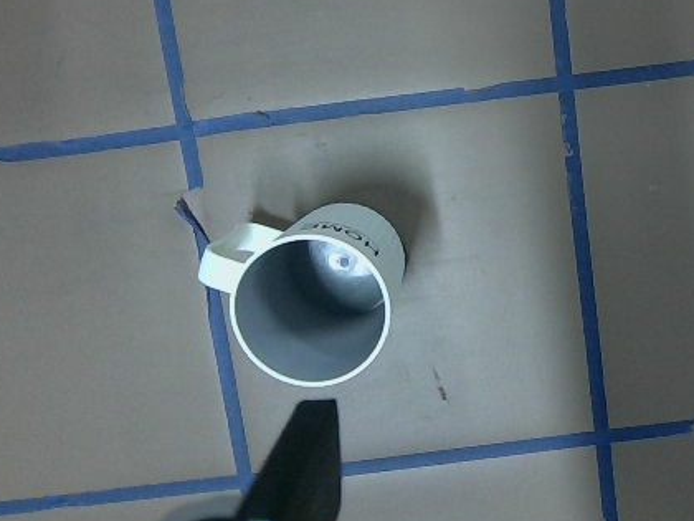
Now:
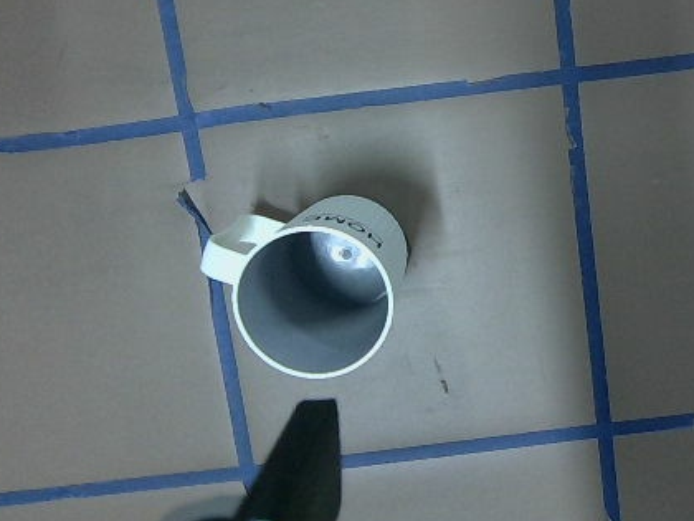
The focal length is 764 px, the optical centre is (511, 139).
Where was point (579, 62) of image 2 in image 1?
[575, 69]
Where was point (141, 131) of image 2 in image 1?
[139, 140]
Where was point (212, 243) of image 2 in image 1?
[209, 252]
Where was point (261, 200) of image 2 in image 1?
[259, 209]
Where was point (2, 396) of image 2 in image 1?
[0, 405]
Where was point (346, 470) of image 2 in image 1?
[344, 476]
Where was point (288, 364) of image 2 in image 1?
[286, 373]
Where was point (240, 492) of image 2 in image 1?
[239, 495]
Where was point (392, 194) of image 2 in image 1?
[390, 202]
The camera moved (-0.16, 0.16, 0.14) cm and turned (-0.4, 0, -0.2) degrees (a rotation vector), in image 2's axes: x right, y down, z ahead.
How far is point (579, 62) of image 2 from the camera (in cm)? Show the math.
Same point in image 1: (575, 69)
Lens distortion: small
Corrected for the turn = (575, 69) rotated by (0.4, 0, 0.2) degrees = (575, 64)
Shift in x = 575 - 579 = -4 px, too small to triangulate
Depth ≈ 47.8 cm
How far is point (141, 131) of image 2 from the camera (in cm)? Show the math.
Same point in image 1: (139, 140)
Lens distortion: small
Corrected for the turn = (139, 140) rotated by (0.4, 0, 0.2) degrees = (139, 133)
Shift in x = 139 - 141 = -2 px, too small to triangulate
Depth ≈ 47.9 cm
